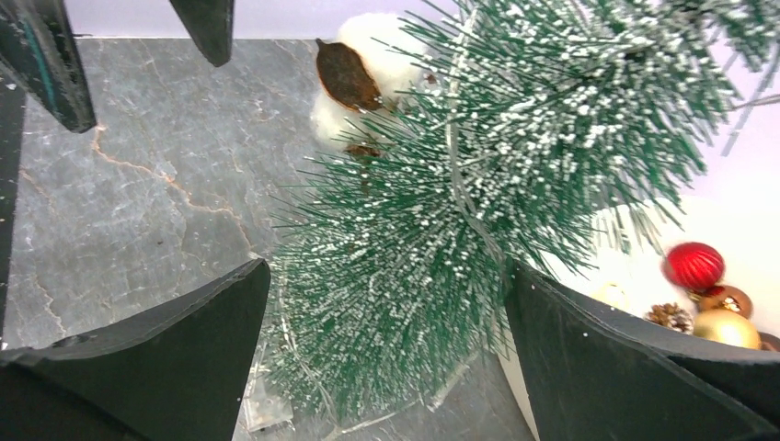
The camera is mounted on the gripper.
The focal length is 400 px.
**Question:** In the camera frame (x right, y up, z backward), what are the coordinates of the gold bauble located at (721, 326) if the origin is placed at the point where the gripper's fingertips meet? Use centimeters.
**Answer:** (34.8, -9.2, -26.0)

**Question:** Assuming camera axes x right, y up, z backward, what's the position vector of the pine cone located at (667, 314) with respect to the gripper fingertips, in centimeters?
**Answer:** (29.7, -8.1, -26.8)

